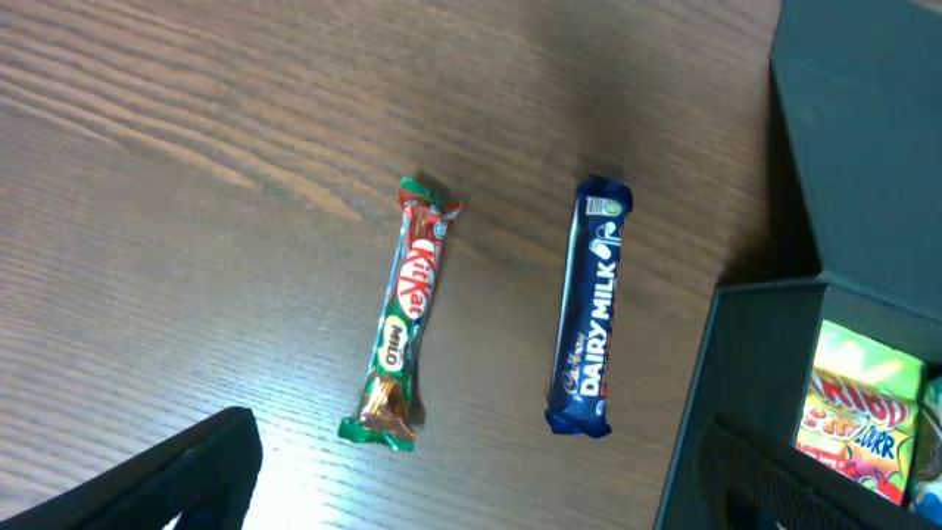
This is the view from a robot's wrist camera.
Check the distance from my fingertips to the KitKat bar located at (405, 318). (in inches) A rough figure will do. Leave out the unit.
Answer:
6
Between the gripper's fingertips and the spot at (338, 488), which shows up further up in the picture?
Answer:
the gripper's fingertips
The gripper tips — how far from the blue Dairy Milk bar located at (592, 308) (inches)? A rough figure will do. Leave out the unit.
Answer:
7
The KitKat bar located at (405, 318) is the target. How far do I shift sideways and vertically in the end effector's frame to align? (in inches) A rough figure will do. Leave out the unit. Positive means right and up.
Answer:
[-1, -2]
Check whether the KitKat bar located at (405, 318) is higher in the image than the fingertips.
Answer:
yes
